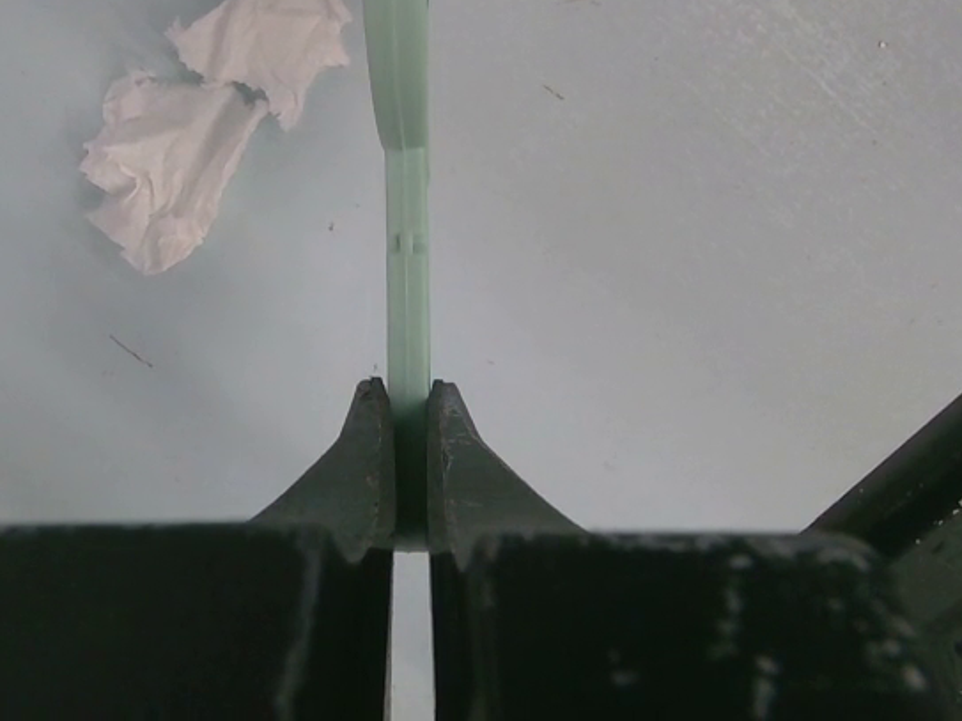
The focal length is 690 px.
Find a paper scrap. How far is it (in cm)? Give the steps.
Pixel: (270, 38)
Edge pixels: (218, 82), (347, 12)
Size in pixels = sqrt((347 - 218)^2 + (82 - 12)^2) = 147 px
Actual size: about 6.3 cm
Distance = focal length * actual size / size in pixels = 690 * 6.3 / 147 = 29.6 cm
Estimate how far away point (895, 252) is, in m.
0.306
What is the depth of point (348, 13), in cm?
29.5
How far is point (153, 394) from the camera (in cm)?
34.9
